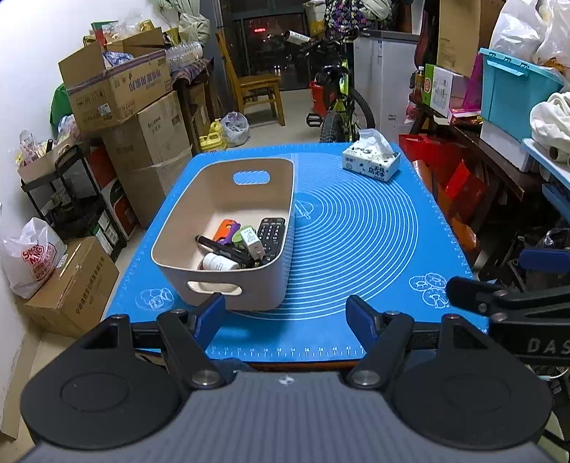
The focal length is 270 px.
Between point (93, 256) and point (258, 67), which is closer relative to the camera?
point (93, 256)

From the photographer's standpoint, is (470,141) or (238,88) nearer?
(470,141)

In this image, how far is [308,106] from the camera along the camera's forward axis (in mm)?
2596

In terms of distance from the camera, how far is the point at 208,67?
1665 mm

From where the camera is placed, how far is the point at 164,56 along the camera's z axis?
3.488ft

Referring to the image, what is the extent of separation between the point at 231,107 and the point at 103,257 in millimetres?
1662

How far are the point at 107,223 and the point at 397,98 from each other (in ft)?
5.83

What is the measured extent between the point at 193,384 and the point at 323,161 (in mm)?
749

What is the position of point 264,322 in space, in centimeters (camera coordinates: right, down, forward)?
(-3.1, 13.9, 39.9)

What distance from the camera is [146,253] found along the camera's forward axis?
1.778ft

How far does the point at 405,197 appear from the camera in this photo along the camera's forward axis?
23.33 inches

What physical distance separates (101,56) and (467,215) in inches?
61.07

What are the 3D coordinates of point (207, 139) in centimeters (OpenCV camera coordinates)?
(-51.2, -60.5, 166.3)

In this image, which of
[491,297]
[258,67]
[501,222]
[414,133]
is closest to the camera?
[491,297]

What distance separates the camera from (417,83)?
1.18 m

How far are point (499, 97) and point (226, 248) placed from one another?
0.97 meters

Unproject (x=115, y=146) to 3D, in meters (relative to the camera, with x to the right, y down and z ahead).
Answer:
(-0.771, -0.387, 1.019)

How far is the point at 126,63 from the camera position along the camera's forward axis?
78.7 centimetres

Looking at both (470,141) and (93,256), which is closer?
(470,141)

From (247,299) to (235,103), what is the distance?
2075mm

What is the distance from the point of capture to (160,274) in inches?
19.36

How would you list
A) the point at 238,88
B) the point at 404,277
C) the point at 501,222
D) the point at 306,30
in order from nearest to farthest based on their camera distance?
the point at 404,277
the point at 501,222
the point at 238,88
the point at 306,30

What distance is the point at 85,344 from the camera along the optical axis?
6.5cm
